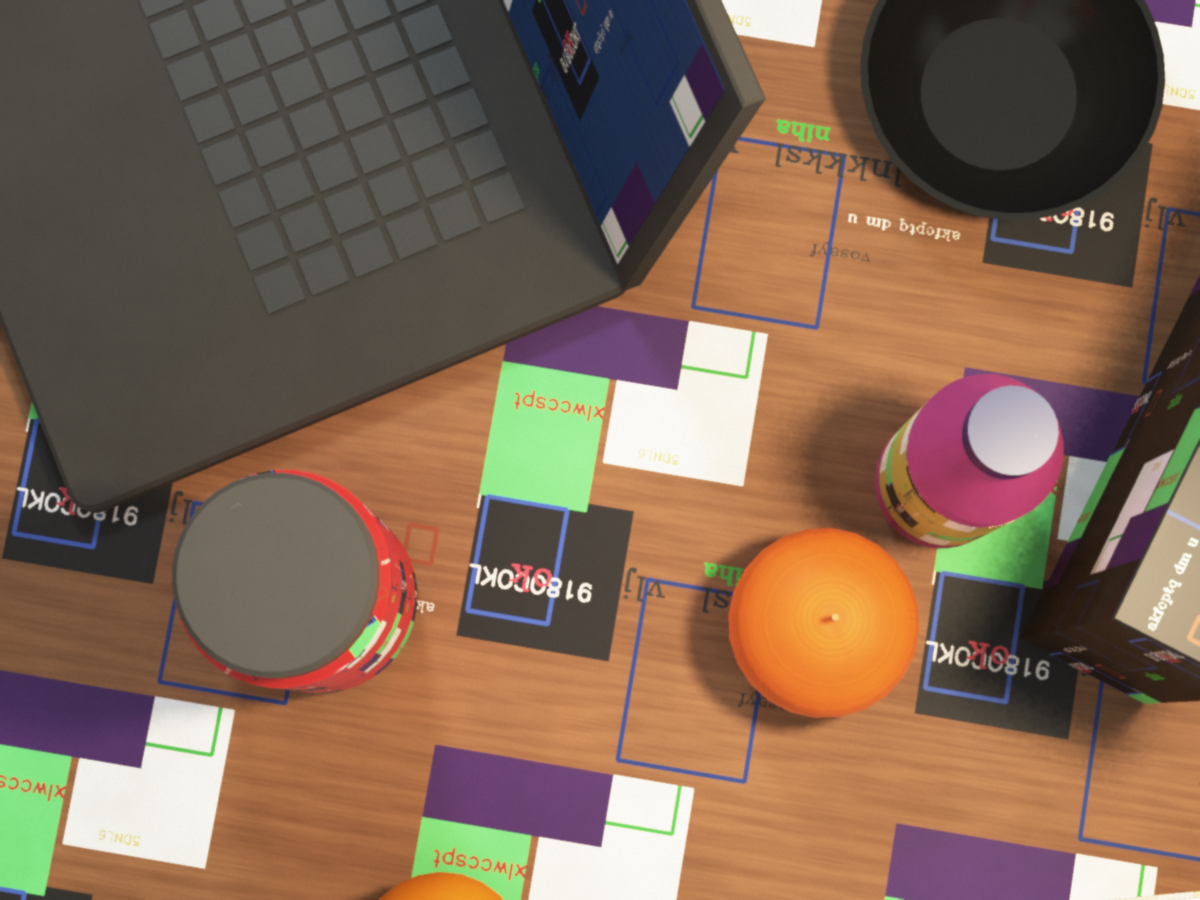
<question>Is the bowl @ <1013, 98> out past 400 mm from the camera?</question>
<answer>Yes</answer>
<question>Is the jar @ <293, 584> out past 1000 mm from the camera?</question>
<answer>No</answer>
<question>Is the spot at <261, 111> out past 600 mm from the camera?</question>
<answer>Yes</answer>
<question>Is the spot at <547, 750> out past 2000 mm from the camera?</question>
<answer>No</answer>
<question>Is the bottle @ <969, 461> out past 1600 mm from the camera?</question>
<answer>No</answer>
